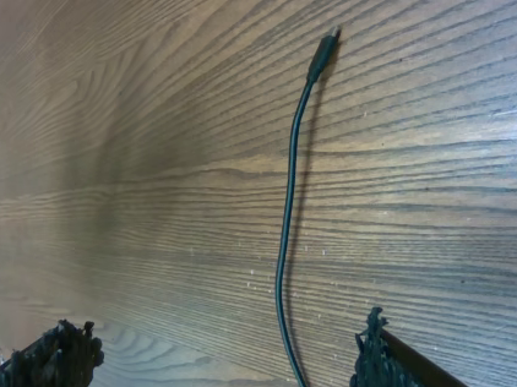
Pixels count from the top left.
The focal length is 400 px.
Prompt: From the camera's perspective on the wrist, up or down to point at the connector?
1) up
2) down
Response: 1)

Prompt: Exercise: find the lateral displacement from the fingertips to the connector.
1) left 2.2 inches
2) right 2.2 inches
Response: 2)

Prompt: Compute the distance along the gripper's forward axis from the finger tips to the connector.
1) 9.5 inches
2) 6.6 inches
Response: 2)

